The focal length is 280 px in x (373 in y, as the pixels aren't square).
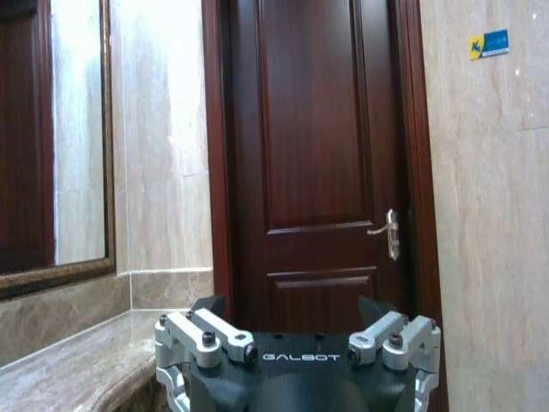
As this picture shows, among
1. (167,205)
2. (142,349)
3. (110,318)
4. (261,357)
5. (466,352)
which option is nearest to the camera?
(261,357)

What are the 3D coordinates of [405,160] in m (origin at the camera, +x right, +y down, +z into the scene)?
(0.466, -0.125, 1.050)

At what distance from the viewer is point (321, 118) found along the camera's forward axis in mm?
1160

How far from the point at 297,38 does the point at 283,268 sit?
73.0 cm

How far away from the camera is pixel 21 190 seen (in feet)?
3.308

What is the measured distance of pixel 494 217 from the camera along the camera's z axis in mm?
950

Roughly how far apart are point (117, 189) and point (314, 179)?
824 millimetres

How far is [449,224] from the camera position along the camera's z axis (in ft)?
3.190

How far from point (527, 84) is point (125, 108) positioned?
1544mm

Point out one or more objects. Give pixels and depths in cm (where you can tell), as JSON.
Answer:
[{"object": "mirror", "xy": [51, 138]}, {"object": "door", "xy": [326, 154], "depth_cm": 115.1}]

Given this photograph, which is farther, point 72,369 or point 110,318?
point 110,318

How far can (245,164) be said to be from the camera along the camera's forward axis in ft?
3.939

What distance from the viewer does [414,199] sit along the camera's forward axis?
0.985 meters

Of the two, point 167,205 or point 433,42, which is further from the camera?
point 167,205

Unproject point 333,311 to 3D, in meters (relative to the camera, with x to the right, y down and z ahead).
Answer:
(0.211, 0.317, 1.122)

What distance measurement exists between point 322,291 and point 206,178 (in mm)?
583

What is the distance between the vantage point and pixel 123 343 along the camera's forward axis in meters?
0.807

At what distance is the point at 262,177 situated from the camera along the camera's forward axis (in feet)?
3.898
